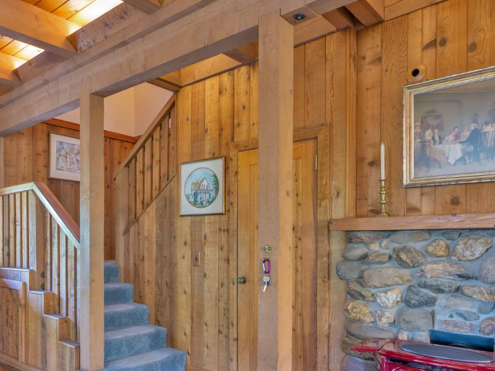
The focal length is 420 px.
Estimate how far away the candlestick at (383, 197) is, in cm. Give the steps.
Opposite edges: (383, 179), (383, 216)
Physical size: about 24.3 cm
Size in the image = 216 - 179 = 37 px
Depth = focal length * physical size / size in the image = 420 * 24.3 / 37 = 275.8 cm
